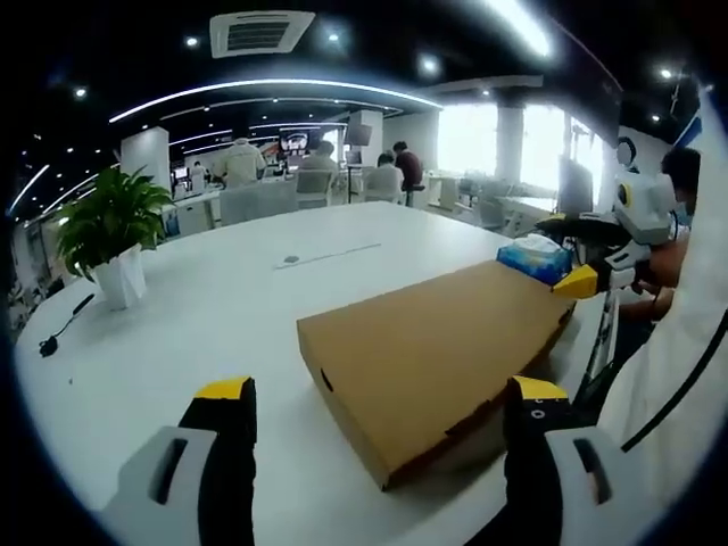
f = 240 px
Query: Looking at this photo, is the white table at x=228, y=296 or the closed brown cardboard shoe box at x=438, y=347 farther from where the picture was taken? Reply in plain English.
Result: I'd go with the white table.
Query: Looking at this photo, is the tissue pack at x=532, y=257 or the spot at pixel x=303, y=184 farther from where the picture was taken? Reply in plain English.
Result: I'd go with the spot at pixel x=303, y=184.
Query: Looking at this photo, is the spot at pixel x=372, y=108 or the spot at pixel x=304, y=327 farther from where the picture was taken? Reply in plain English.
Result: I'd go with the spot at pixel x=372, y=108.
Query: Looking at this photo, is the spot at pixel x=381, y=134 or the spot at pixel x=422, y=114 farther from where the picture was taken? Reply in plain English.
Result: I'd go with the spot at pixel x=381, y=134.
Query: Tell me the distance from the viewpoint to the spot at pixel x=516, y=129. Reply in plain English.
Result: Looks like 3.20 m.
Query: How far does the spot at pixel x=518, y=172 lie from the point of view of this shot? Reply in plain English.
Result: 3.43 m or so.
